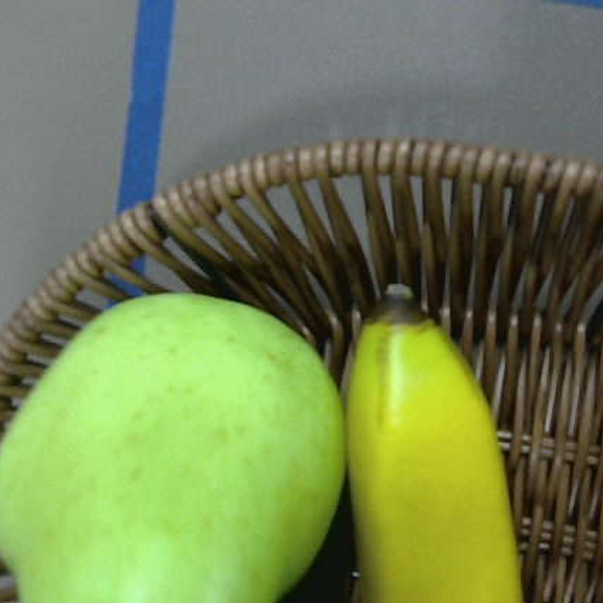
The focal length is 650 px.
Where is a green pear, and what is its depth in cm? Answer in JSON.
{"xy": [166, 474], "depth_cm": 11.2}
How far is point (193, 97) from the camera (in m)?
0.175
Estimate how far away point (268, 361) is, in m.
0.128
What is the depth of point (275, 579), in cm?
11.8
